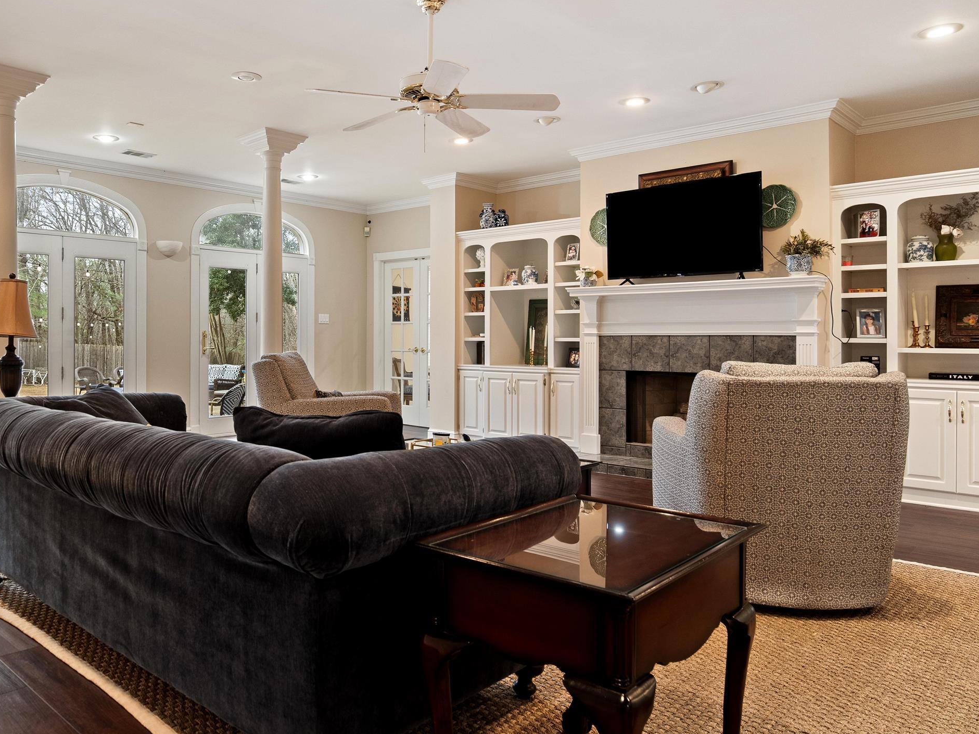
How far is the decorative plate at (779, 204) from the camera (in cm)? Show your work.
Opposite edges: (776, 183), (776, 229)
Physical size ≈ 34.0 cm
Size in pixels = 229 - 183 = 46 px
Focal length ≈ 710 px
Distance from the camera = focal length * physical size / size in pixels = 710 * 34.0 / 46 = 524.8 cm
